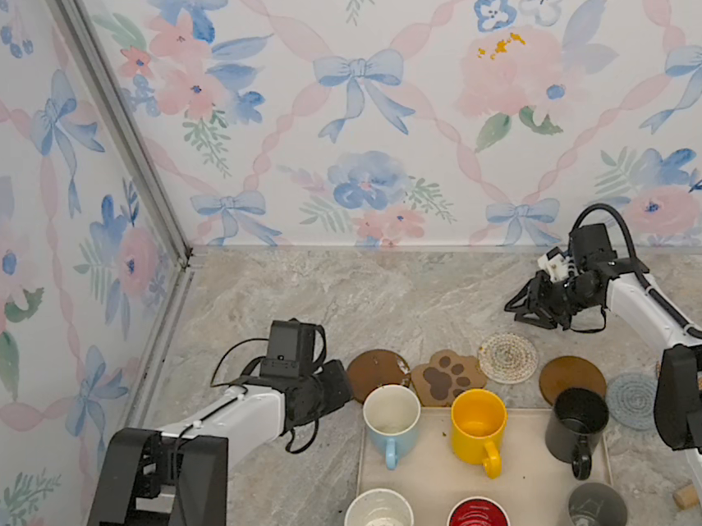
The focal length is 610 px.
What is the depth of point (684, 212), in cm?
120.6
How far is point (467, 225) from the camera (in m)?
1.221
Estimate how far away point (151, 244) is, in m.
1.174
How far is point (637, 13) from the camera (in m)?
0.913
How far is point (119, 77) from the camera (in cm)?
97.4
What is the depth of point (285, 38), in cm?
94.3
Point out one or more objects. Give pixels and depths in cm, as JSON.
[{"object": "beige serving tray", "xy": [432, 471], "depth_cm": 95.3}, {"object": "grey mug", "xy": [591, 517], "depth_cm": 87.4}]
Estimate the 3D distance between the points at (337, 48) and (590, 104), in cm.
42.4
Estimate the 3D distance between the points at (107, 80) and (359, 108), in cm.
39.0
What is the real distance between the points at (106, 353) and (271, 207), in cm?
39.7
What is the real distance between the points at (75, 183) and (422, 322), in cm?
59.2
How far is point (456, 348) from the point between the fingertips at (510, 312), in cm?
12.3
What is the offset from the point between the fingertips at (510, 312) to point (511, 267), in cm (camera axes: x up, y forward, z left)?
8.9, 9.2, -1.2
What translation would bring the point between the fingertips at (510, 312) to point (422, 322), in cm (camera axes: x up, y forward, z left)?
-1.8, 0.4, 16.0
